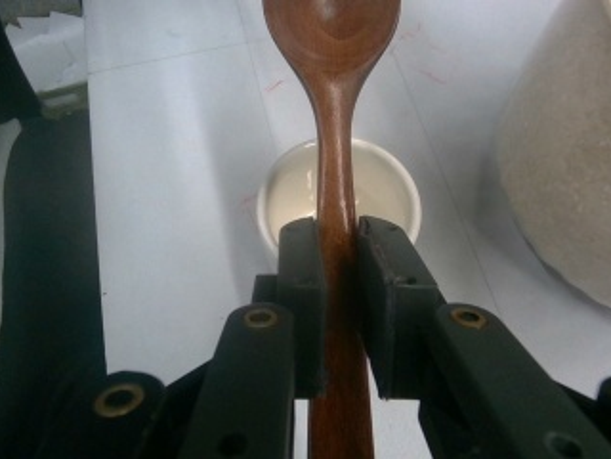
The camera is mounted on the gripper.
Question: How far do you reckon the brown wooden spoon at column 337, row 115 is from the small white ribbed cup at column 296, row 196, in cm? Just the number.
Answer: 6.6

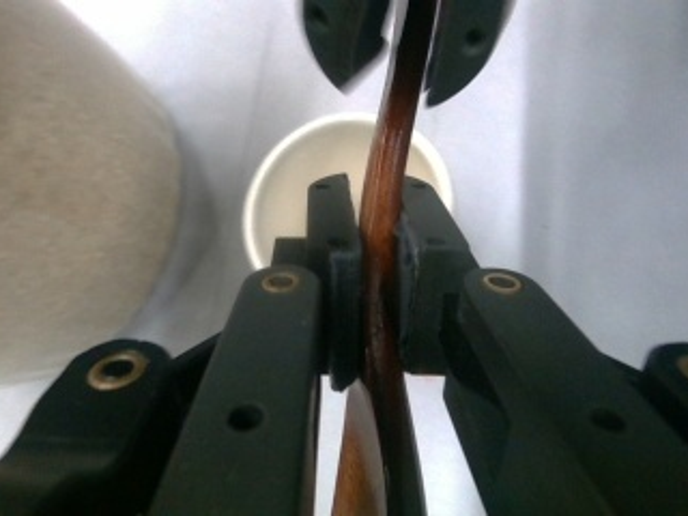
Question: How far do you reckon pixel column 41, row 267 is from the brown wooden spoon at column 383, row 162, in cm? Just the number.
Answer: 12.9

